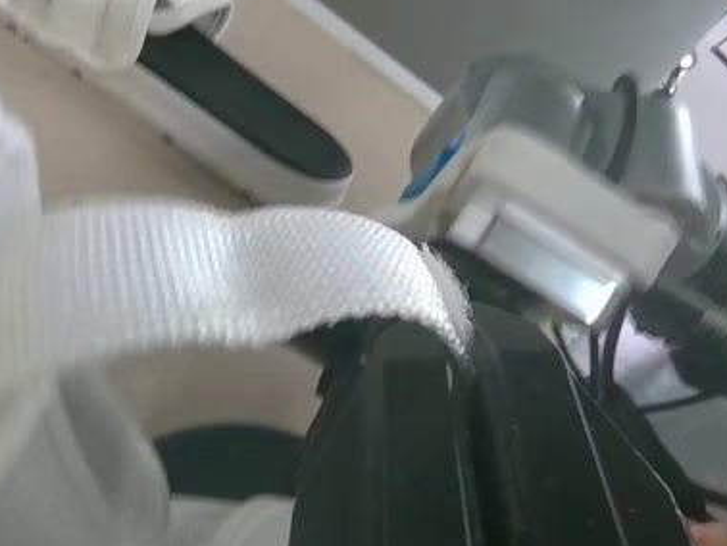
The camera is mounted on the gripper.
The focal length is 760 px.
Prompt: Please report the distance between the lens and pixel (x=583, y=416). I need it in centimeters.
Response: Close to 6.7 centimeters.

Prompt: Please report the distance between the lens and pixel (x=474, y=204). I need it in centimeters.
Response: Close to 16.9 centimeters.

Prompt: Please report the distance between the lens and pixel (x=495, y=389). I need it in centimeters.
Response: Close to 7.0 centimeters.

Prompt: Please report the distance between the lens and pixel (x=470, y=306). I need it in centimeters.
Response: Close to 8.5 centimeters.

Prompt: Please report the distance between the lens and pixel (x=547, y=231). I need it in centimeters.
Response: Close to 16.6 centimeters.

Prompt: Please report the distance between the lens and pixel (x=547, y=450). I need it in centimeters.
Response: Close to 6.3 centimeters.

